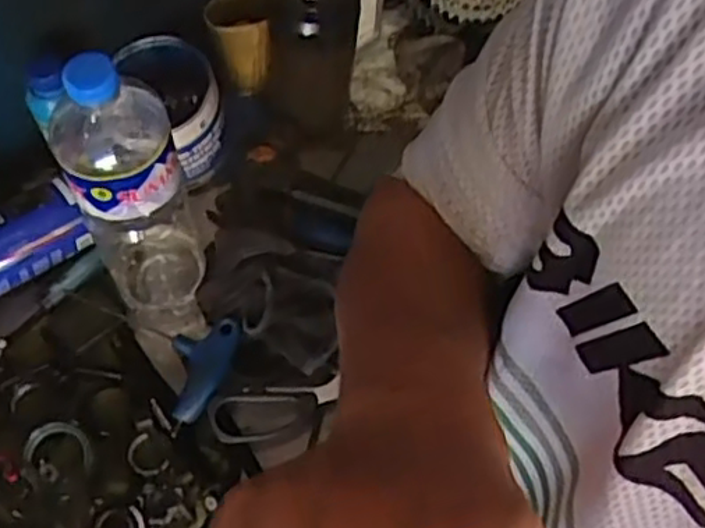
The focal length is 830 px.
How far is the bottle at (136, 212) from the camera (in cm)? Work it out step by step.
Opposite edges: (92, 52), (166, 339)
True span: about 21.6 cm
Span in the image = sqrt((166 - 92)^2 + (339 - 52)^2) = 296 px
Distance from the camera = focal length * true span / span in the image = 830 * 21.6 / 296 = 60.6 cm
